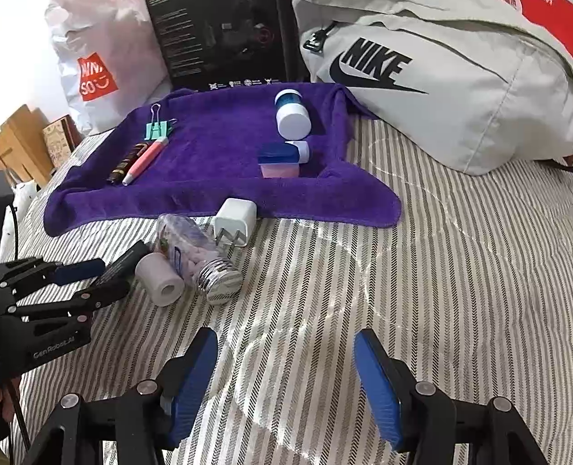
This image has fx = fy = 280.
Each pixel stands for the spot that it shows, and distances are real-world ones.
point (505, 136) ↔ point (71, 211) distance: 47.9 cm
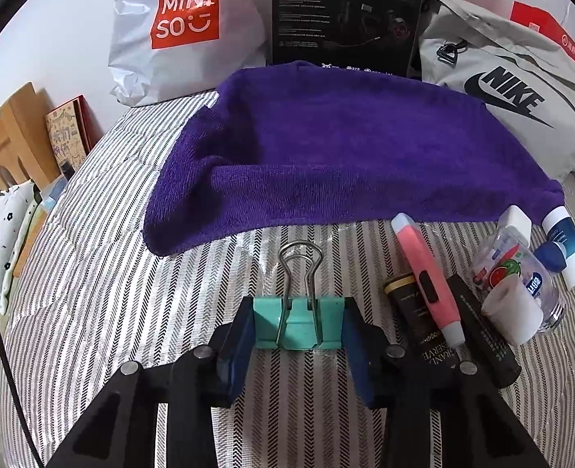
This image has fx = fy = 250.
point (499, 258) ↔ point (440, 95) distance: 25.9 cm
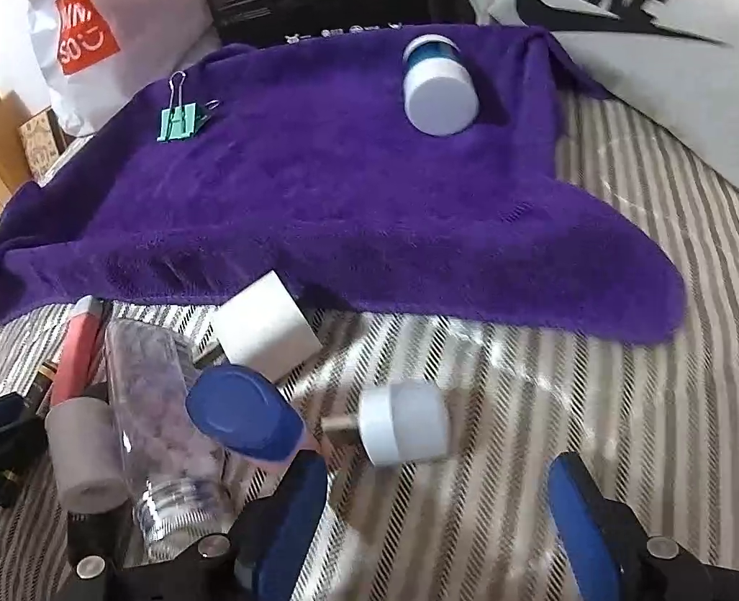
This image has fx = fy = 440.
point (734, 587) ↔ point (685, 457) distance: 6.2 cm
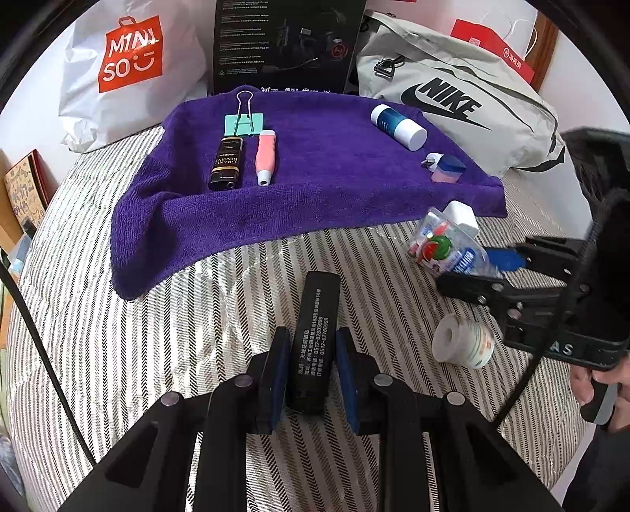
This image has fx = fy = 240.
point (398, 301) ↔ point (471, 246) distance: 6.7 cm
